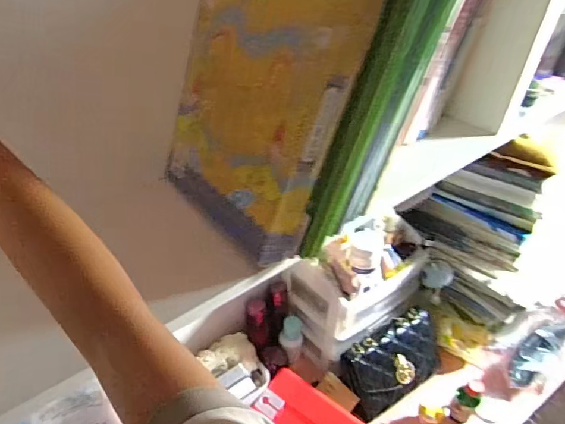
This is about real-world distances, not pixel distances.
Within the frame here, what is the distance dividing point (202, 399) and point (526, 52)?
1.961 ft

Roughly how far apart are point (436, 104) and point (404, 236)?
0.294 meters

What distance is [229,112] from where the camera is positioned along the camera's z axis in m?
0.490

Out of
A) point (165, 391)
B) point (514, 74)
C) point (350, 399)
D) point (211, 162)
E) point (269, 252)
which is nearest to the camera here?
point (165, 391)

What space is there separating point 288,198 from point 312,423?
0.521m

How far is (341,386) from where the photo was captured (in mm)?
841

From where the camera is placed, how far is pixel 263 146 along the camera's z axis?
453mm

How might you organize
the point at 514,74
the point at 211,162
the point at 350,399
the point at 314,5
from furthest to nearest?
the point at 350,399 → the point at 514,74 → the point at 211,162 → the point at 314,5

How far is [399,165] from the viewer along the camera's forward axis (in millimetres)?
831

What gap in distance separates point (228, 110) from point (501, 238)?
60.4 centimetres

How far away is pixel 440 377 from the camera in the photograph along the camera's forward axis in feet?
3.013

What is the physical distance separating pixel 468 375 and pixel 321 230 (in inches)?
25.31

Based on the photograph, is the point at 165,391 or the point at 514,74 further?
the point at 514,74

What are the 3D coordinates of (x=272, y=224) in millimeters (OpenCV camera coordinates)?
(-12, 14, 445)

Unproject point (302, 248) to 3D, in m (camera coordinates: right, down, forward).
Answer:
(0.019, 0.041, 0.477)

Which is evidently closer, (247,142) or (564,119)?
(247,142)

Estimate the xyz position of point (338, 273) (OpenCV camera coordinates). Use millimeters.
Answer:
(93, 109, 781)

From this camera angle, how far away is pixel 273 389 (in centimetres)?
83.2

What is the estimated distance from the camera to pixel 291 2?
1.389 feet

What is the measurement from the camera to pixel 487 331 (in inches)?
38.26

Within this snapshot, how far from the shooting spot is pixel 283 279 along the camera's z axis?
2.901 ft

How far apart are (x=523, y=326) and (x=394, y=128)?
0.658m

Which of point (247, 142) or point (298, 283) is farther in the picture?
point (298, 283)
